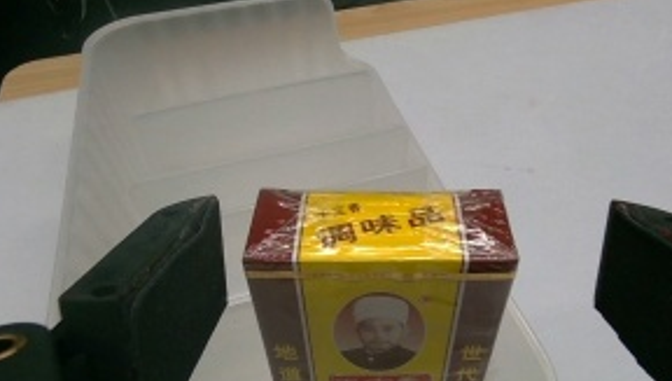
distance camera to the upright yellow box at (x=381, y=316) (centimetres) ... 11.8
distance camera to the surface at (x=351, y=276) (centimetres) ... 11.0
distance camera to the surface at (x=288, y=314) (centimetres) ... 11.8
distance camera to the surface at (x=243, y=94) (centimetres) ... 26.0
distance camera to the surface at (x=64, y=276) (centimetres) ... 15.1
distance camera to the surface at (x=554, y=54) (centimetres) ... 38.7
